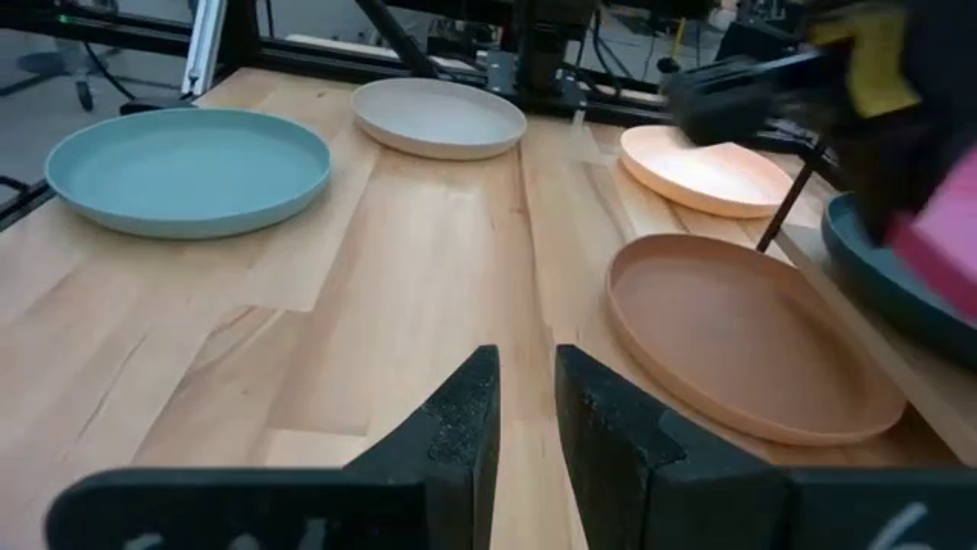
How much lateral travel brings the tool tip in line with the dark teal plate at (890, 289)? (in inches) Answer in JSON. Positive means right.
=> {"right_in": 8.4}
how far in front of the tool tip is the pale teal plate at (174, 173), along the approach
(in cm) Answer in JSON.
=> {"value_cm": 28.1}
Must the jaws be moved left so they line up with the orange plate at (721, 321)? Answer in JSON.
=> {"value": false}
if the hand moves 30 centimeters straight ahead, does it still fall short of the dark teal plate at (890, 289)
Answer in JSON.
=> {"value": false}
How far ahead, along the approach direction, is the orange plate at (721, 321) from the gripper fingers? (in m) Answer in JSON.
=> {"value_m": 0.214}
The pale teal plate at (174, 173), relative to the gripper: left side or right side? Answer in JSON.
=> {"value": "left"}
